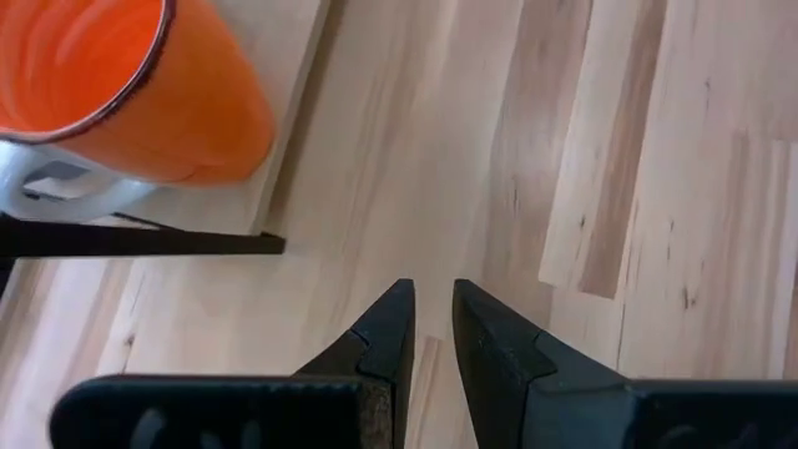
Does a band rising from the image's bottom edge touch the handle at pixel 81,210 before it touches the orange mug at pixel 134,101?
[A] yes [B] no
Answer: A
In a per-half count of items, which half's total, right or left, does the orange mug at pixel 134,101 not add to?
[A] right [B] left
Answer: A
